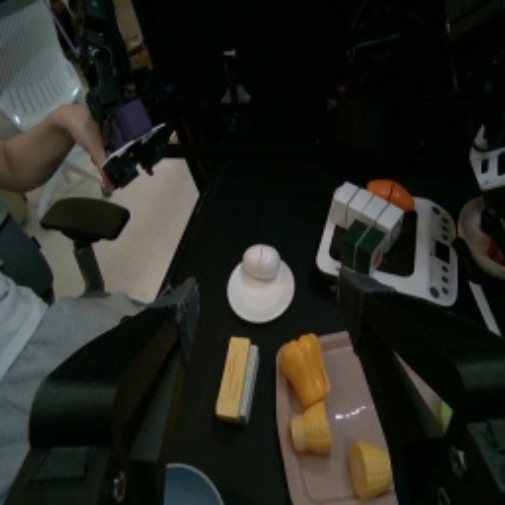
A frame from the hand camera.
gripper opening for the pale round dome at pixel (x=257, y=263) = 5.4 cm
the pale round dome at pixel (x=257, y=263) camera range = 44.7 cm
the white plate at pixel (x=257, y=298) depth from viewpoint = 44.2 cm
